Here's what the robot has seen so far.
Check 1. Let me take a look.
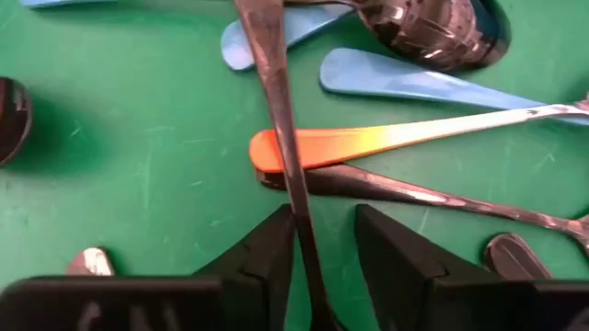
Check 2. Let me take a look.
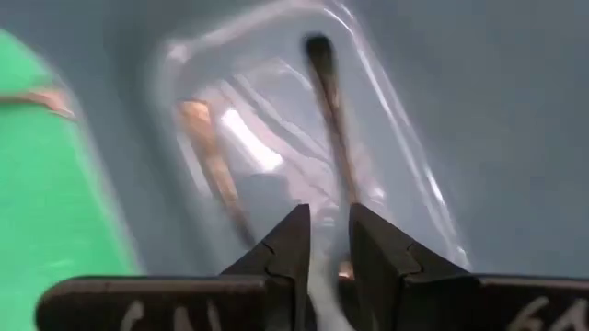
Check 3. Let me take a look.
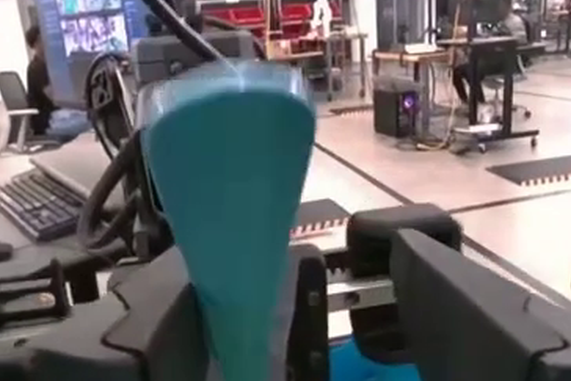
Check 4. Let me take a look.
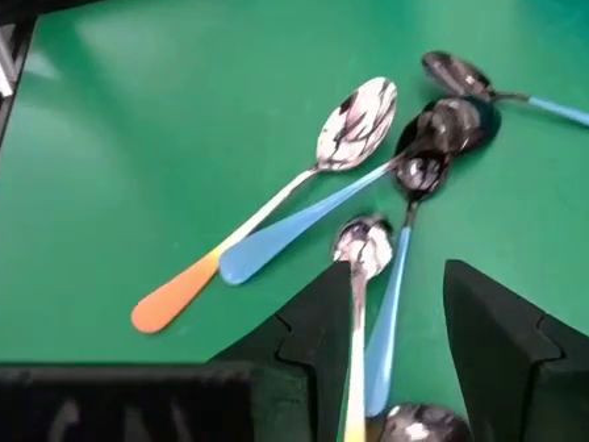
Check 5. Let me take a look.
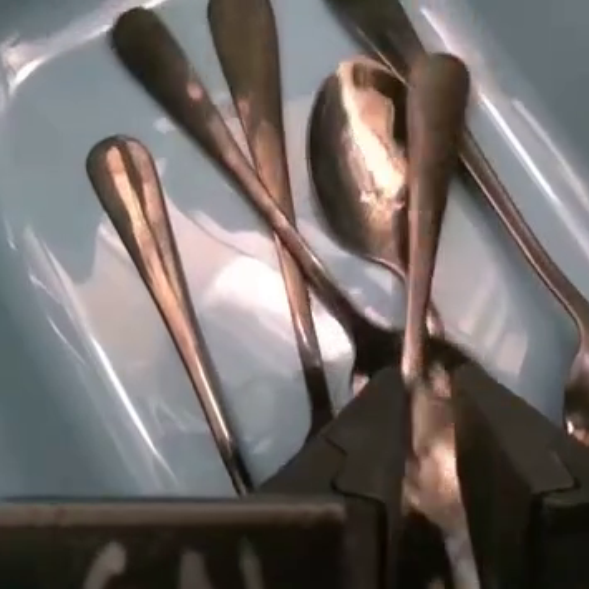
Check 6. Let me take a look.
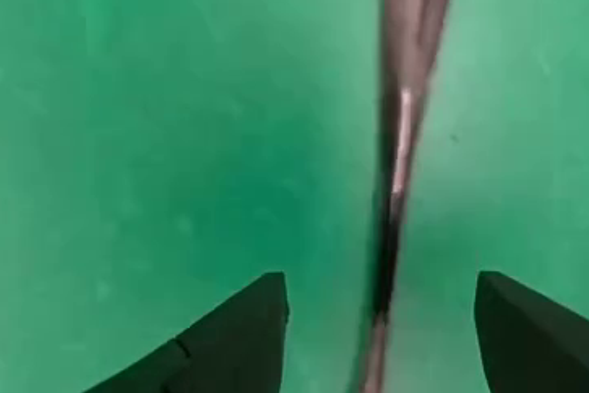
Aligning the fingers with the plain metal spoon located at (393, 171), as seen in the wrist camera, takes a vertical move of 0.020 m up.
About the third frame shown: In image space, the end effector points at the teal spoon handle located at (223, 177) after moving up.
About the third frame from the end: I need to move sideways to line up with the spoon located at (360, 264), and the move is 0.007 m to the left.
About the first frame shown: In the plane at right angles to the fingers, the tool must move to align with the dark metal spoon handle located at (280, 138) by 0.016 m to the left and 0.032 m up.
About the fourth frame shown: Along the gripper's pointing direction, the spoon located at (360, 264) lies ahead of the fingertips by 0.103 m.
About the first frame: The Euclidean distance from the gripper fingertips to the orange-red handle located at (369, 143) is 0.034 m.
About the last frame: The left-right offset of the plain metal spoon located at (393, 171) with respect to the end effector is 0.006 m to the right.
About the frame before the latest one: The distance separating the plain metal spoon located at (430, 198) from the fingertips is 0.064 m.
